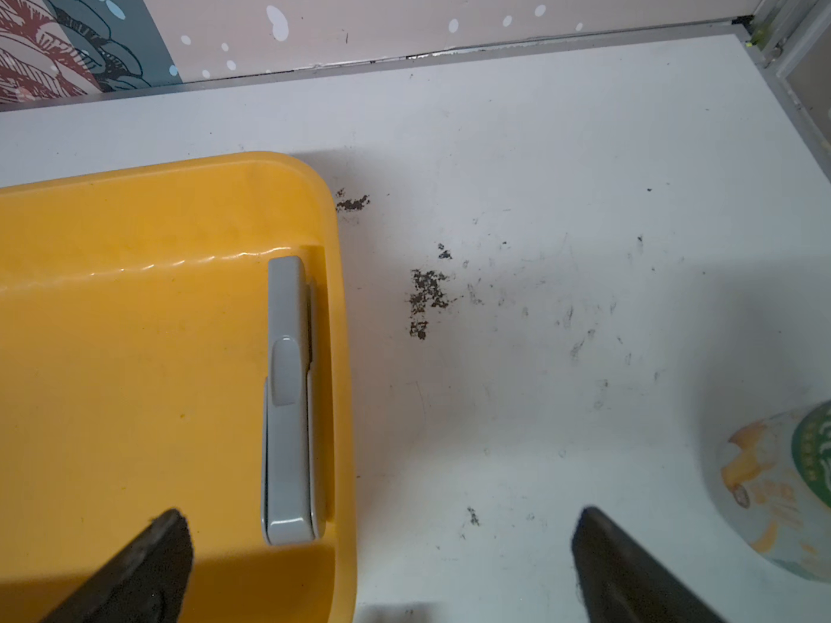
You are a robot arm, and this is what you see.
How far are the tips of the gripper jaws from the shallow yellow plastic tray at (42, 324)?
Roughly 295 mm.
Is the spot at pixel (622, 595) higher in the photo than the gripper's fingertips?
No.
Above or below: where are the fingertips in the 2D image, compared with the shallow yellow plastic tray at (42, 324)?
Below.
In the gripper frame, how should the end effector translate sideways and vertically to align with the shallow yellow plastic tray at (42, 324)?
Left by 235 mm and down by 47 mm.
